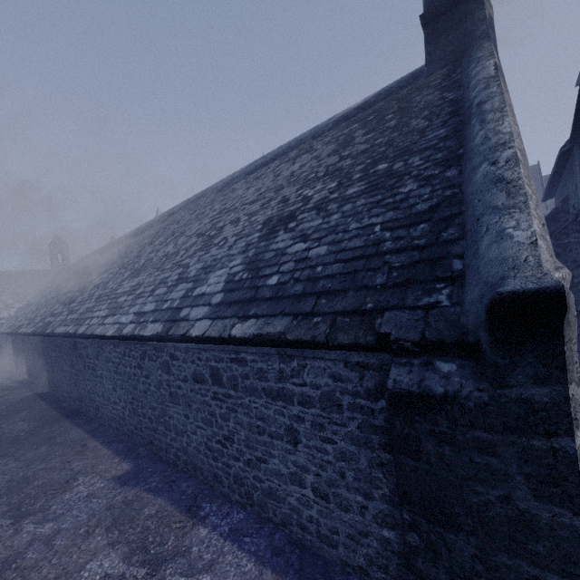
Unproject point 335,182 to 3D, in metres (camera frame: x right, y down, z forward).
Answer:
(0.94, -2.19, 5.93)

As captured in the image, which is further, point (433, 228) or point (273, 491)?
point (273, 491)

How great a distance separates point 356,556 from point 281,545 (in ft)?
3.67

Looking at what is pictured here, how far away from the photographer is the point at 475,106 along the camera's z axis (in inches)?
175

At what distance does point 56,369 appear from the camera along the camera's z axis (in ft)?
41.0

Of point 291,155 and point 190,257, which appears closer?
point 190,257

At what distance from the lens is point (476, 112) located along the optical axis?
4.29 metres

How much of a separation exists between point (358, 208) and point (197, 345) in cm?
365

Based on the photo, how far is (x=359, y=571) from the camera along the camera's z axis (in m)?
3.39

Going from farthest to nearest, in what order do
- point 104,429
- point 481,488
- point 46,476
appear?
point 104,429, point 46,476, point 481,488

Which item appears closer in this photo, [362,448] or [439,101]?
[362,448]

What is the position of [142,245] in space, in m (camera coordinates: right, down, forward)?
(-7.34, -2.24, 14.46)

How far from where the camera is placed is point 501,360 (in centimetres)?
200

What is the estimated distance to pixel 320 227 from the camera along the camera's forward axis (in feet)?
16.4

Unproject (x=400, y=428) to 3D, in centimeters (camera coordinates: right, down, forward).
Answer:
(97, 121, 255)

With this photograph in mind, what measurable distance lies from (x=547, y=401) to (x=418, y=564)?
1.91 metres

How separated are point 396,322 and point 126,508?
5.73 meters

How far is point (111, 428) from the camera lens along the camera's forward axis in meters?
8.56

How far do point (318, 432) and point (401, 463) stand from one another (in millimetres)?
1206

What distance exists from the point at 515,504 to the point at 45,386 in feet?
61.5

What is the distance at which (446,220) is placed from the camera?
337 cm

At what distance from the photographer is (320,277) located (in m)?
4.00

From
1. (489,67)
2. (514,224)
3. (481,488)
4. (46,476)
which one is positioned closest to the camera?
(481,488)
